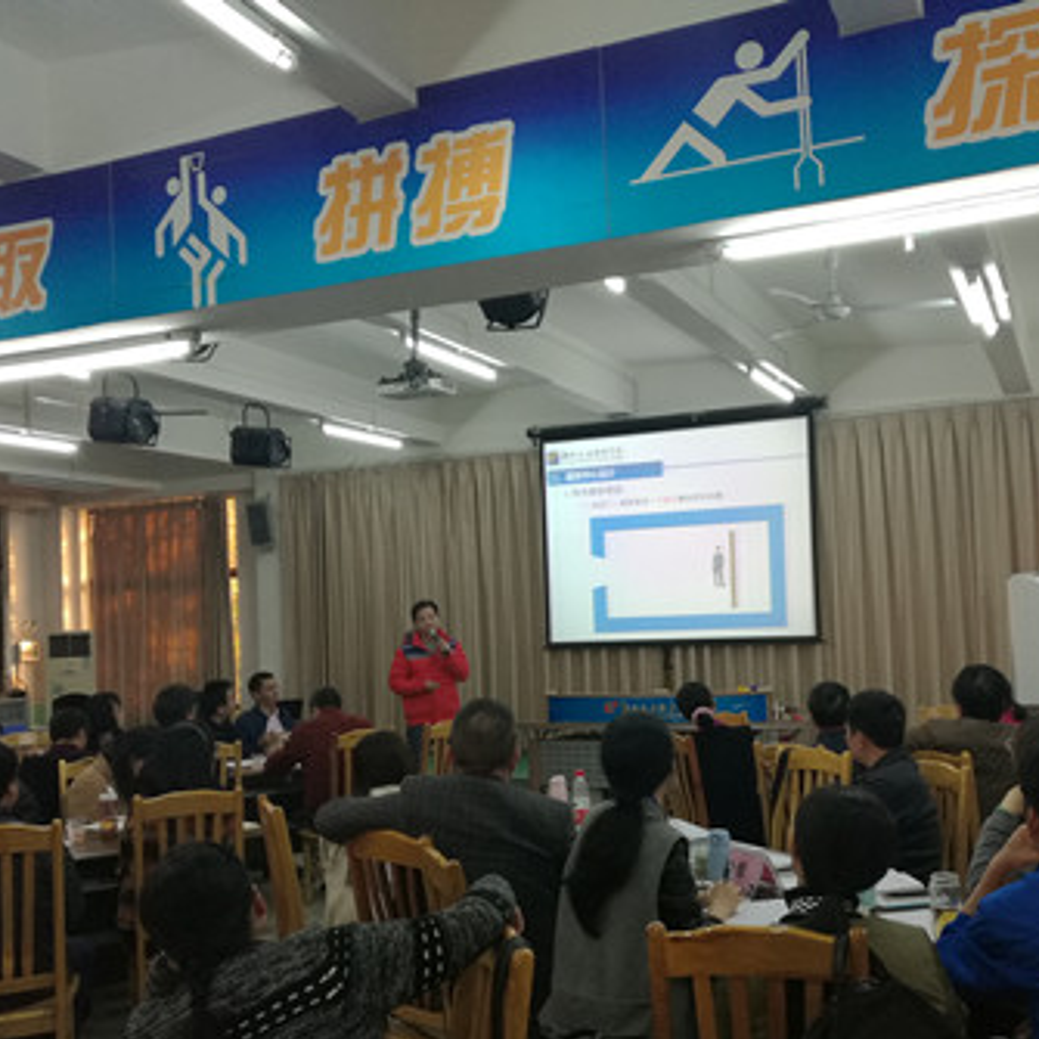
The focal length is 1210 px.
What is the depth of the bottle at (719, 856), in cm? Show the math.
Opposite edges: (719, 828), (717, 883)
Real size ≈ 16.7 cm
Size in the image = √((719 - 717)² + (883 - 828)²) = 55 px
Depth = focal length × real size / size in the image = 1210 × 16.7 / 55 = 367.4 cm
